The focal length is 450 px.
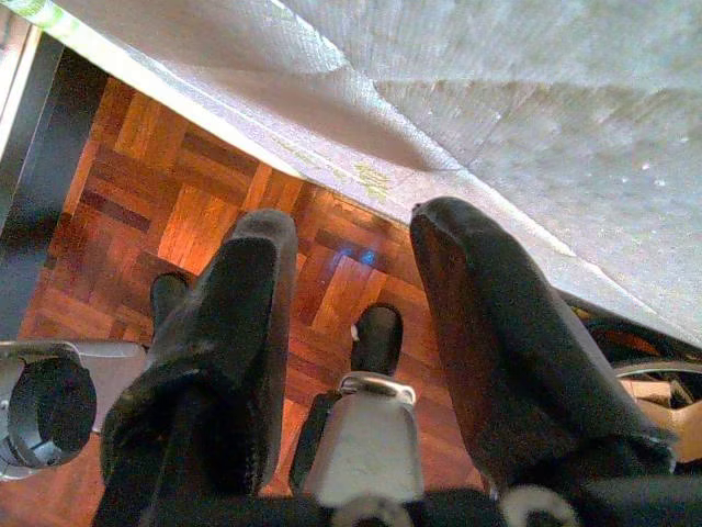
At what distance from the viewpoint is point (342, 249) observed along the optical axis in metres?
0.704

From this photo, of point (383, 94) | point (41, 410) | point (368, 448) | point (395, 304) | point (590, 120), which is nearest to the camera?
point (590, 120)

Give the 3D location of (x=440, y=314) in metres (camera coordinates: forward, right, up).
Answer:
(0.088, 0.018, -0.011)

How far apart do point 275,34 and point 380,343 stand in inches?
24.45

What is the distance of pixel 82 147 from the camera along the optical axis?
2.383 ft

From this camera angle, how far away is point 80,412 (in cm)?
36.2

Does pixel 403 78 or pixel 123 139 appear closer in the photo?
pixel 403 78

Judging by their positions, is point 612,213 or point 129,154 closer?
point 612,213

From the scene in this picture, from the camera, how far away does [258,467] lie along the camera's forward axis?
0.215 ft

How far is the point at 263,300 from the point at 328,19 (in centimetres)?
4.7

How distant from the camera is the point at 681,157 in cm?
6.4

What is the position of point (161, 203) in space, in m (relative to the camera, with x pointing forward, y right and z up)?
(0.733, -0.312, 0.093)

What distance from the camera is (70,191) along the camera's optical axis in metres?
0.743

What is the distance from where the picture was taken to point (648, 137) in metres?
0.064

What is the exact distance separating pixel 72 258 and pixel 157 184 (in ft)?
0.658

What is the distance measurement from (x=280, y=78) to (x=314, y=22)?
3.8 cm

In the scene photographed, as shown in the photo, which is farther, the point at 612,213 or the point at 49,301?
the point at 49,301

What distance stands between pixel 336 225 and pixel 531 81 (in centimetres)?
64.0

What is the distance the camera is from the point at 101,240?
0.749 meters

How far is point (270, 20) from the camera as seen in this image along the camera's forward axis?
8.2cm

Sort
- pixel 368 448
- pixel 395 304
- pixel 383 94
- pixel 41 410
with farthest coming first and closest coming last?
1. pixel 395 304
2. pixel 41 410
3. pixel 368 448
4. pixel 383 94

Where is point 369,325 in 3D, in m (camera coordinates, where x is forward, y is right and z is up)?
(0.697, 0.031, -0.104)

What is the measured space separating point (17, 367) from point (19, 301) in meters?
0.499
